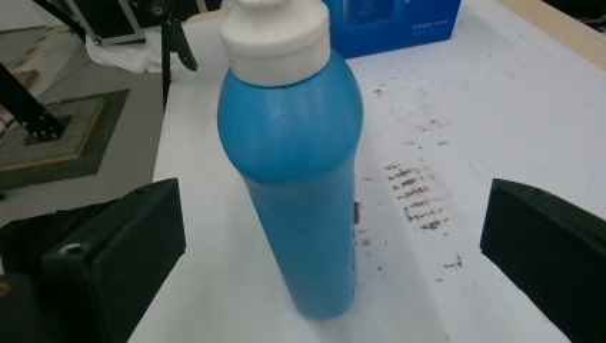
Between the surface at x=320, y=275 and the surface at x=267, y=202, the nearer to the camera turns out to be the surface at x=267, y=202.
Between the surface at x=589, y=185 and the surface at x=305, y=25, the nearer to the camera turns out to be the surface at x=305, y=25.
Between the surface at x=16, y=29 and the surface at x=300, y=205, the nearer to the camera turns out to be the surface at x=300, y=205.
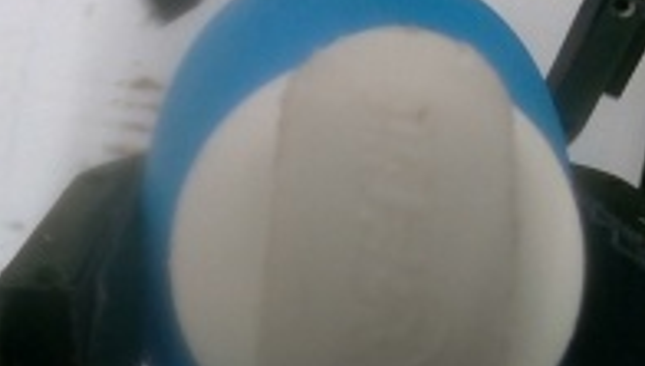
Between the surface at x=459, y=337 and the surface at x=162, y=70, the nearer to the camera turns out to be the surface at x=459, y=337.
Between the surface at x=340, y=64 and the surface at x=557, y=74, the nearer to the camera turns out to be the surface at x=340, y=64.
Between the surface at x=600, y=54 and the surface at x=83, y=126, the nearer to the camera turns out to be the surface at x=600, y=54.
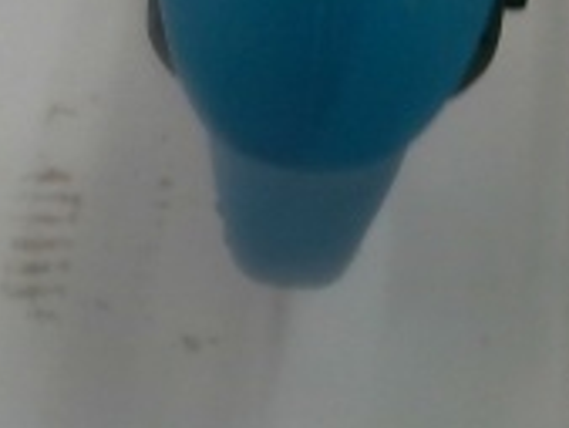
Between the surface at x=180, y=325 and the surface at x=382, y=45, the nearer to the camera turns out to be the surface at x=382, y=45.
